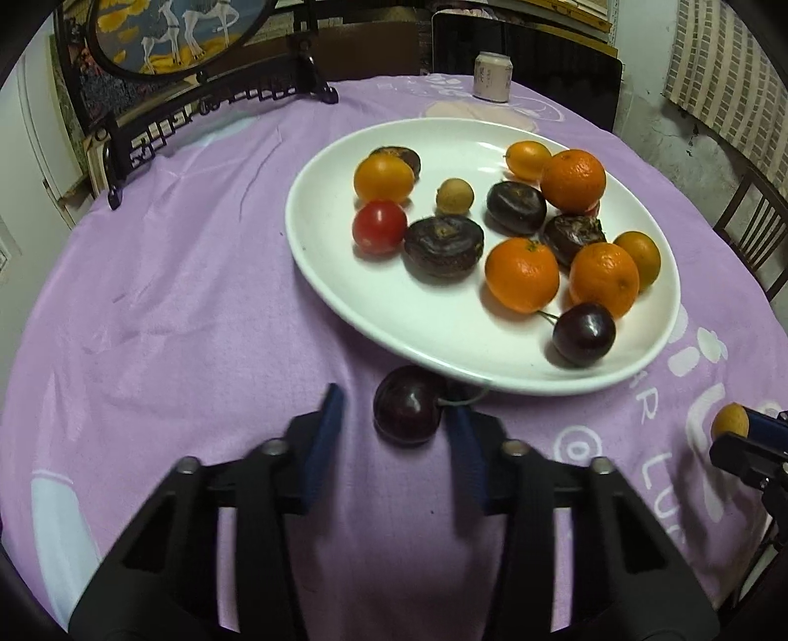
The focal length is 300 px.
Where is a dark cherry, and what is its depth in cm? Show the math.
Position in the image: (407, 409)
Edge pixels: (375, 395), (440, 417)
Size in pixels = √((440 - 375)² + (417 - 395)²) = 69 px
Real size ≈ 2.6 cm
Distance from the camera = focal length × real size / size in pixels = 300 × 2.6 / 69 = 11.3 cm
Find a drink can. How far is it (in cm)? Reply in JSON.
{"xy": [493, 79], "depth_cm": 36.5}
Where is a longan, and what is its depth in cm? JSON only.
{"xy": [454, 196], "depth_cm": 17.3}
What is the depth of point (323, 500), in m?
0.099
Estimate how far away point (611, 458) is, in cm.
10.2
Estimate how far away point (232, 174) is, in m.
0.248
